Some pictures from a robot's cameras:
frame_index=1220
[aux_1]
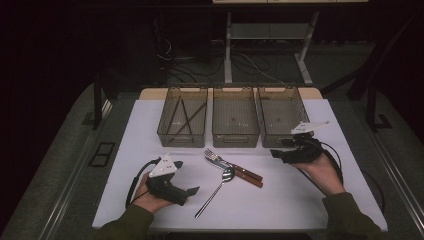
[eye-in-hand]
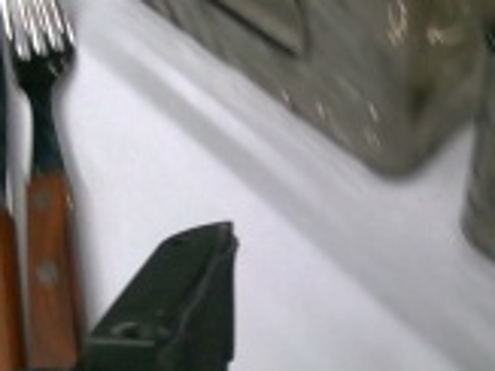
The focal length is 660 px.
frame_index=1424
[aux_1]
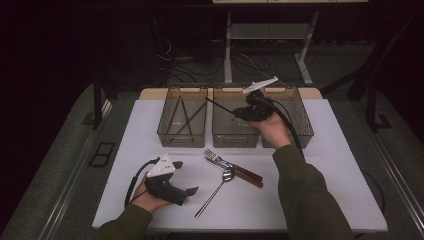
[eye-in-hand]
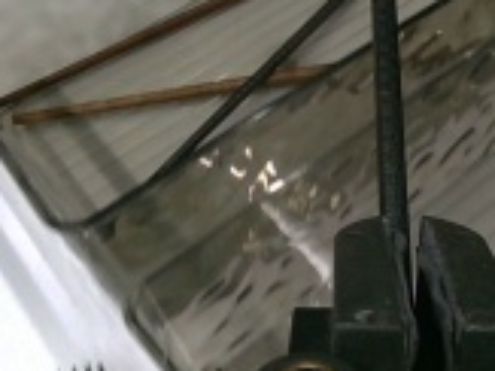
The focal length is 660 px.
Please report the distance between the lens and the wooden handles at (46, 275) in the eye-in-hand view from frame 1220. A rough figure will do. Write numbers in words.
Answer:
Nineteen centimetres.
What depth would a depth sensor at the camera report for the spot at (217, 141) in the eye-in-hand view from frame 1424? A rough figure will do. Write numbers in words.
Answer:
Twenty-one centimetres.
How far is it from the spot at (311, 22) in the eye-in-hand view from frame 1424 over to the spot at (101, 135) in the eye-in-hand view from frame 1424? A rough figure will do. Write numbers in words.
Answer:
Twelve centimetres.
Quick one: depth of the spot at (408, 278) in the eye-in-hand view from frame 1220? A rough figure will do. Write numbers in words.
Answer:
Eighteen centimetres.
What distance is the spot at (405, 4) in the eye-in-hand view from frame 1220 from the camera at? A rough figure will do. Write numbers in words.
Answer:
Fourteen centimetres.
